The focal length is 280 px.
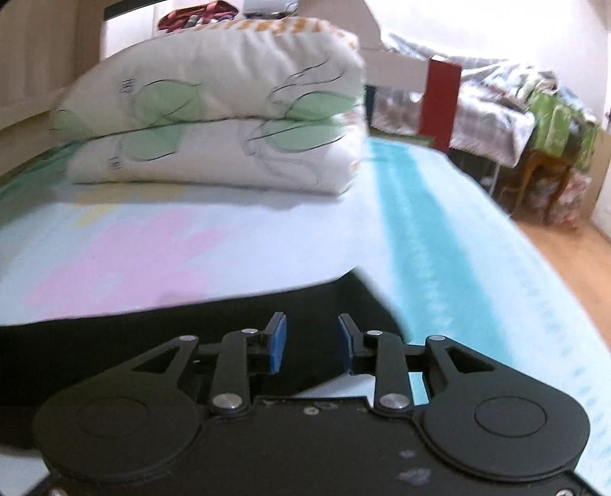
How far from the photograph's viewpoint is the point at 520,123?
3.009 ft

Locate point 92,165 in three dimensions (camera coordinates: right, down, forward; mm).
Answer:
(-423, -174, 413)

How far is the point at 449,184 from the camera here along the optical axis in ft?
1.777

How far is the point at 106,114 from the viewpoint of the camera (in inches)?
14.28

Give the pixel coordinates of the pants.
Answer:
[191,332]

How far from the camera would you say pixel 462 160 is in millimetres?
1185

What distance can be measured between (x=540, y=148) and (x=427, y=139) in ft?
2.401

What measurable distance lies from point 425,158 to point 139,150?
26.58 inches

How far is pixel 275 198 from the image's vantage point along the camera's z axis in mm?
412

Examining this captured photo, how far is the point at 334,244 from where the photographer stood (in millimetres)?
321

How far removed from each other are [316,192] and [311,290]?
0.215m

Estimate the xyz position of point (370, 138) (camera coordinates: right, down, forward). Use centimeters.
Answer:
(17.3, -34.6, 78.1)

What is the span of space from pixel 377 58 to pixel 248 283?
76.4 centimetres

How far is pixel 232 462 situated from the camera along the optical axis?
4.0cm

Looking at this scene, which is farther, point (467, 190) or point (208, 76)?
point (467, 190)

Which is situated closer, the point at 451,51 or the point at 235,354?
the point at 235,354

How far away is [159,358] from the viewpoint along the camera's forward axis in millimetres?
75

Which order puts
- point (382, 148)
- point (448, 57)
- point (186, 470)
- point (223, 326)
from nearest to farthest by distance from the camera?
point (186, 470) < point (223, 326) < point (382, 148) < point (448, 57)
